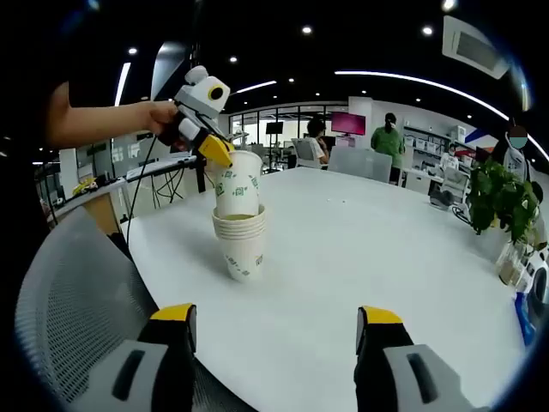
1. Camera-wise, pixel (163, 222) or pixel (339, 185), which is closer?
pixel (163, 222)
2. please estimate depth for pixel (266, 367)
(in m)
0.144 meters
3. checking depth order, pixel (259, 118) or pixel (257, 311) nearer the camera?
pixel (257, 311)
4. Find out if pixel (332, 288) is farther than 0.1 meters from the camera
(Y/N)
Y
